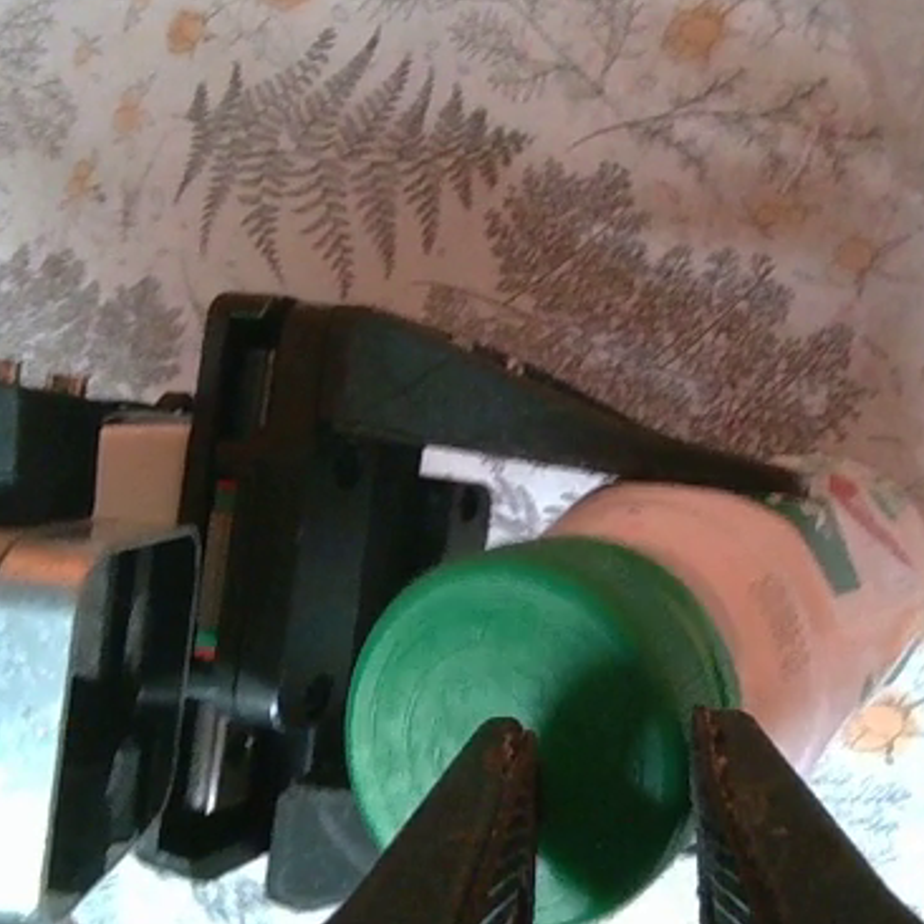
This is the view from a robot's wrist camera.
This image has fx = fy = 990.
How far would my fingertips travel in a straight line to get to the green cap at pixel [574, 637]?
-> 1.3 cm.
